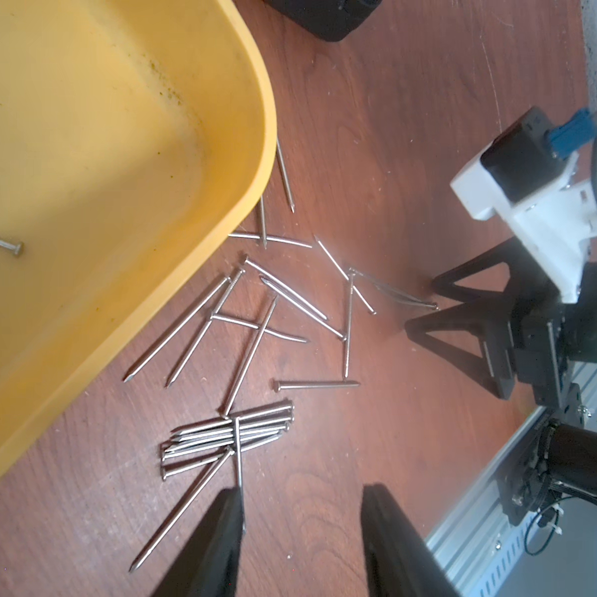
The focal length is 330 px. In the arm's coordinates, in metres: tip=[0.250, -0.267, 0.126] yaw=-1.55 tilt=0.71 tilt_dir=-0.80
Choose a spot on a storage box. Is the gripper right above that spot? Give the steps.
Storage box: at (145, 155)
Where the gripper would land: (198, 401)
Gap right in the image ≈ -0.027 m
Gap up in the image ≈ 0.123 m
Image right, in the arm's axes = (cos(yaw), sin(yaw)) = (cos(-1.55), sin(-1.55)) = (0.021, -1.000)
Image up, in the arm's axes = (-sin(yaw), cos(yaw)) = (1.000, 0.021)
Move = gap right × image right + gap up × image up = -0.027 × (0.021, -1.000) + 0.123 × (1.000, 0.021) = (0.122, 0.030) m
New position = tip + move = (0.250, -0.267) + (0.122, 0.030) = (0.372, -0.237) m
Length of the move = √(0.122² + 0.030²) = 0.126 m
Lined up (within 0.02 m)? 0.126 ≥ 0.02, so no
